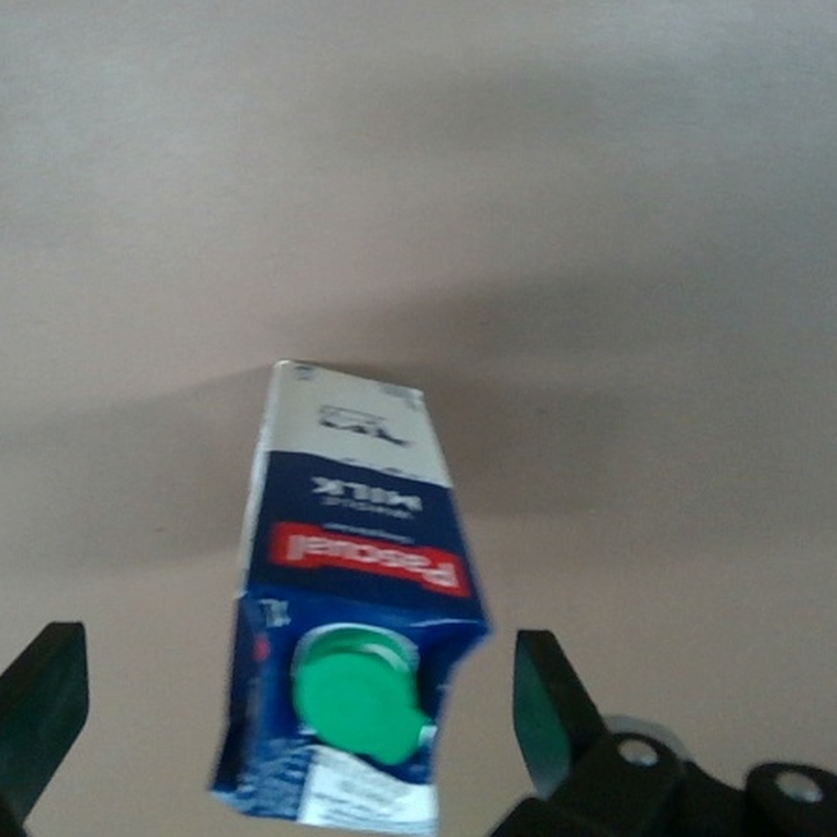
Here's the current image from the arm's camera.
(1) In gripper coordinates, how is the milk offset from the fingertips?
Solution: Using the gripper's own axes, the move from the fingertips to the milk is 1.2 centimeters right, 1.3 centimeters up and 5.2 centimeters forward.
